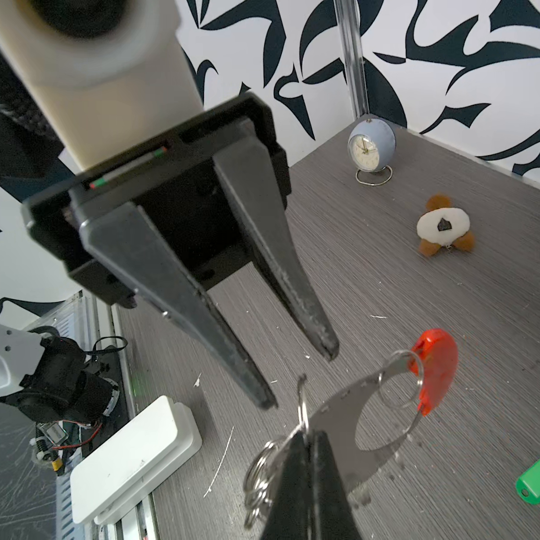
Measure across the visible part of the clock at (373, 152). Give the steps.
True size: about 8.7 cm
Edges: (348, 152), (393, 152)
Apparent size = 393 - 348 = 45 px
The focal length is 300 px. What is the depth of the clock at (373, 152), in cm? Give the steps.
Depth = focal length * true size / apparent size = 300 * 8.7 / 45 = 58.0 cm
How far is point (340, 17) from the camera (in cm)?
66.2
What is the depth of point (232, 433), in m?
0.409
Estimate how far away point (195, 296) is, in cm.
10.2
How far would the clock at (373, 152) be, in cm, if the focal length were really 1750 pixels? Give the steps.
Depth = focal length * true size / apparent size = 1750 * 8.7 / 45 = 338.3 cm
